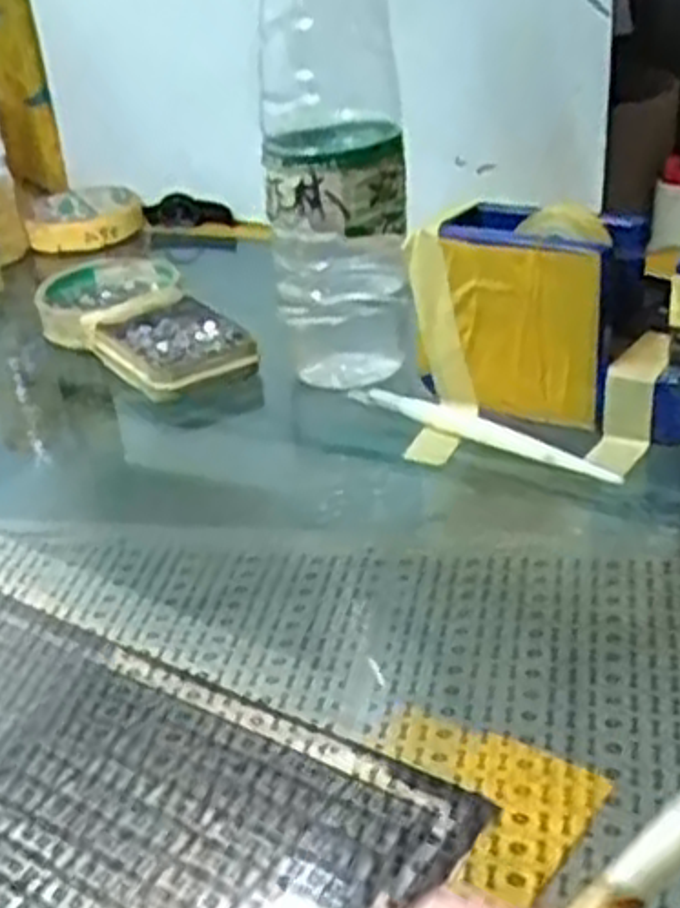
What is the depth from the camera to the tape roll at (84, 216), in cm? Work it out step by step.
Edge pixels: (25, 228), (143, 213)
Physical size across the view ≈ 8.5 cm
Apparent size = sqrt((143 - 25)^2 + (228 - 213)^2) = 119 px
Focal length ≈ 1150 px
Distance = focal length * physical size / apparent size = 1150 * 8.5 / 119 = 82.1 cm
